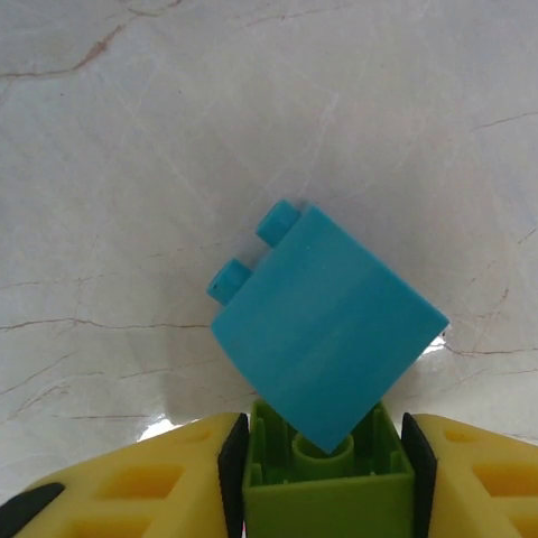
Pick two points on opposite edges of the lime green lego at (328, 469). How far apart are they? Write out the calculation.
Physical size ≈ 3.0 cm
Opposite edges: (244, 469), (411, 469)
Size in the image = 411 - 244 = 167 px
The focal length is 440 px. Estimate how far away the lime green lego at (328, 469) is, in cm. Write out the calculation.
Depth = focal length · physical size / size in the image = 440 · 3.0 / 167 = 7.9 cm
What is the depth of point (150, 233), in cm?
9.5
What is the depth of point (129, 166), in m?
0.091
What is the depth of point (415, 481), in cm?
8.1
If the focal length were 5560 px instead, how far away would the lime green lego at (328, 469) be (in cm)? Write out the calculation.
Depth = focal length · physical size / size in the image = 5560 · 3.0 / 167 = 99.9 cm
